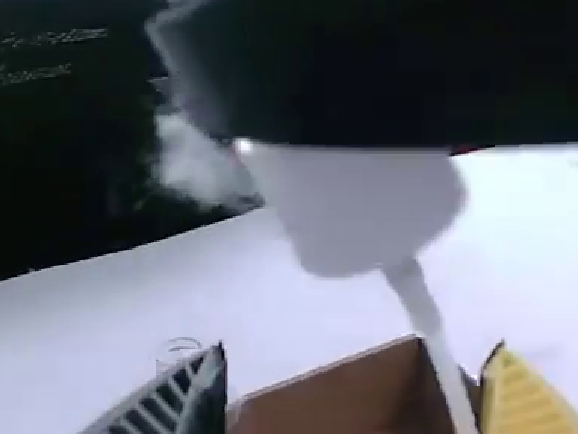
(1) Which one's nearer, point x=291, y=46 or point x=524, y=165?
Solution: Point x=291, y=46
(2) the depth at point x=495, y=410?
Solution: About 109 millimeters
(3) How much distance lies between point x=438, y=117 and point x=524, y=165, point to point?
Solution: About 626 millimeters
